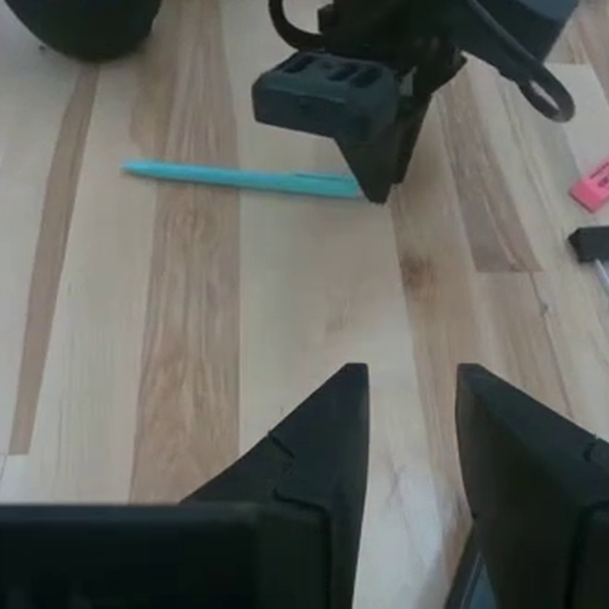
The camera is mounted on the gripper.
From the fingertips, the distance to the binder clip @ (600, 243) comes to 27.7 cm.
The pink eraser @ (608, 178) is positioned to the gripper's right.
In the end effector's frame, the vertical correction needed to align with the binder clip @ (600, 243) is 4.4 cm down.
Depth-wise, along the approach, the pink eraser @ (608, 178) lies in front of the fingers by 28.6 cm.
